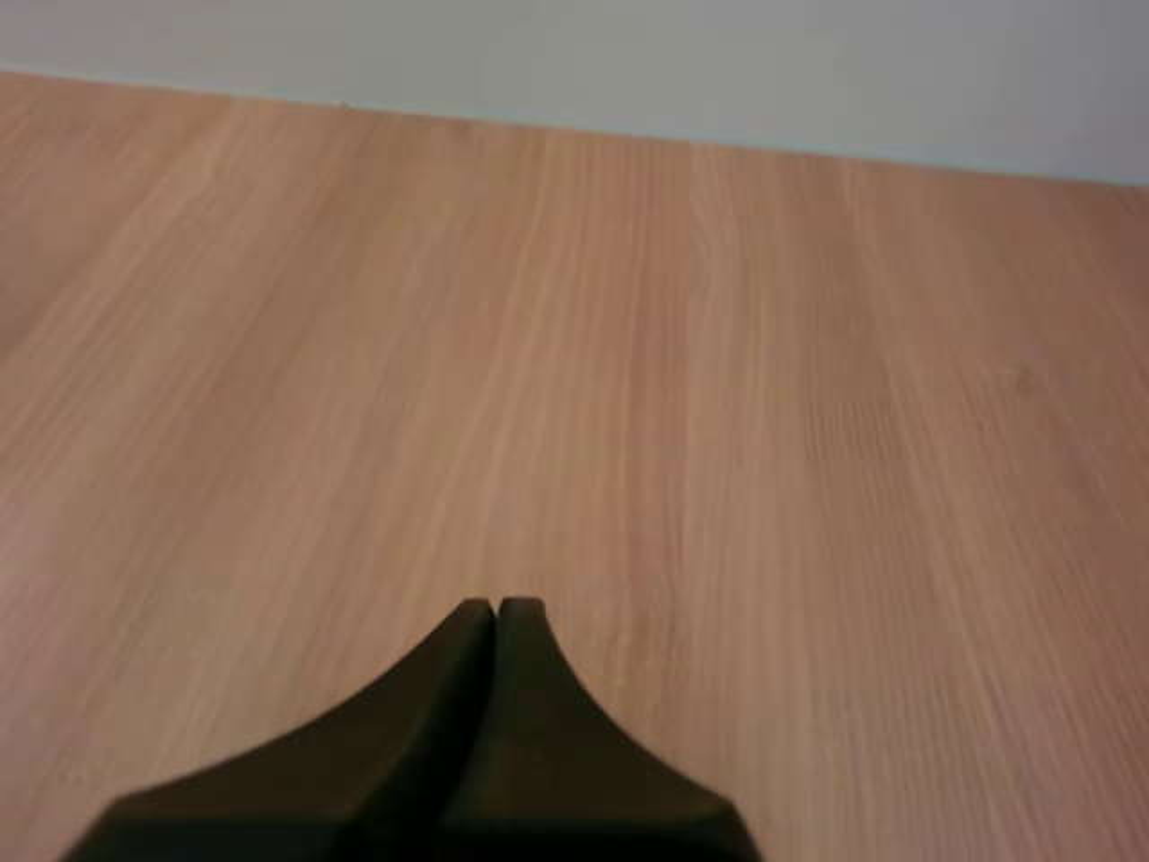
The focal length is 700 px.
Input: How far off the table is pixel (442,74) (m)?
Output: 0.023
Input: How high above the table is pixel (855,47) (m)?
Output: 0.057
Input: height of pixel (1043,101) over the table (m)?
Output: 0.041
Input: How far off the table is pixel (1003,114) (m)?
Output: 0.032
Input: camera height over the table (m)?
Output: 0.203
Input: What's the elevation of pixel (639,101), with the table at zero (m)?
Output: 0.019
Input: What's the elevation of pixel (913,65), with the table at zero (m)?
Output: 0.051
